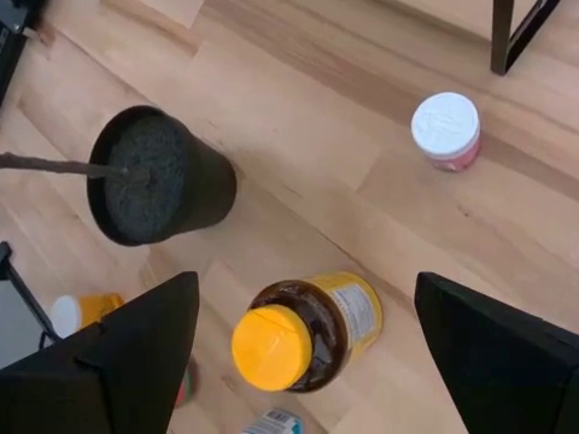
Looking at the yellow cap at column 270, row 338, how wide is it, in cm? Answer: 4.8 cm.
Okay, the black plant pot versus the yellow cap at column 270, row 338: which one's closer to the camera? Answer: The yellow cap.
